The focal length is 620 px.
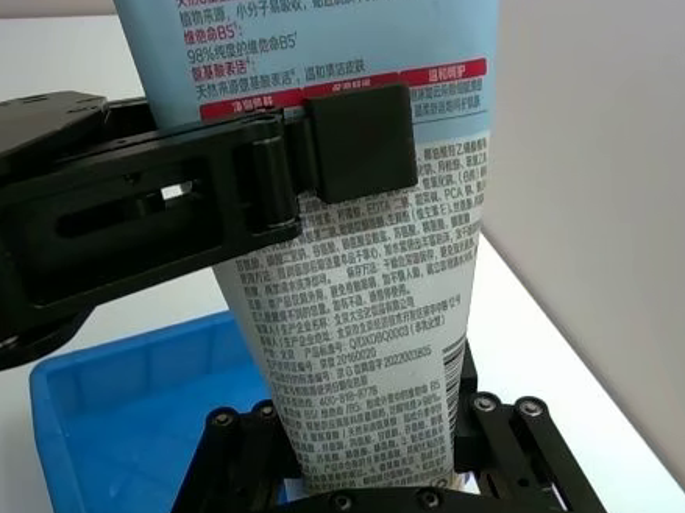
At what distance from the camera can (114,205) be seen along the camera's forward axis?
3.33 inches

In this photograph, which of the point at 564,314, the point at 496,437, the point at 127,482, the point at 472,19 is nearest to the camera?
the point at 472,19

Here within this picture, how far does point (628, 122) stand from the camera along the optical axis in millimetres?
460

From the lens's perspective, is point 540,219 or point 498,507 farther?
point 540,219

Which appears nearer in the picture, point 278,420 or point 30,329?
point 30,329

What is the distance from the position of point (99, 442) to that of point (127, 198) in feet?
1.27

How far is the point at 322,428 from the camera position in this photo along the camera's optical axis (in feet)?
0.44

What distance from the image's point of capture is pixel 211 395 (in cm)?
45.9

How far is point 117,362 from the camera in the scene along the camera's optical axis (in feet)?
1.35

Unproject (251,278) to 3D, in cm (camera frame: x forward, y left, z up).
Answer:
(10.3, 1.5, -0.4)

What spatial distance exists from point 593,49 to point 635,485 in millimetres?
339

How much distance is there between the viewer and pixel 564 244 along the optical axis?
0.55 meters

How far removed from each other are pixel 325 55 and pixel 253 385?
394 mm

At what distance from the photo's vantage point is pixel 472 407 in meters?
0.15

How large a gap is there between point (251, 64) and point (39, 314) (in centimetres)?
5.2

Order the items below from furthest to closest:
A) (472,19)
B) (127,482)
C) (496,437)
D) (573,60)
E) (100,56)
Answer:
1. (100,56)
2. (573,60)
3. (127,482)
4. (496,437)
5. (472,19)

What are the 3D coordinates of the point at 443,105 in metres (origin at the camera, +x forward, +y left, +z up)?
(0.119, -0.019, 0.029)

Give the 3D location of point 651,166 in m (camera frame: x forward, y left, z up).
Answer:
(0.452, -0.227, 0.066)

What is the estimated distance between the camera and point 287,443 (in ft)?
0.48

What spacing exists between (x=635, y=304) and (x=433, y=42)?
45.4 centimetres

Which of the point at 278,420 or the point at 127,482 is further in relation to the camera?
the point at 127,482

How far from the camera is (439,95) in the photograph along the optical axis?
4.50 inches

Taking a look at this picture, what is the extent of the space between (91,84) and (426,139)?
649 mm
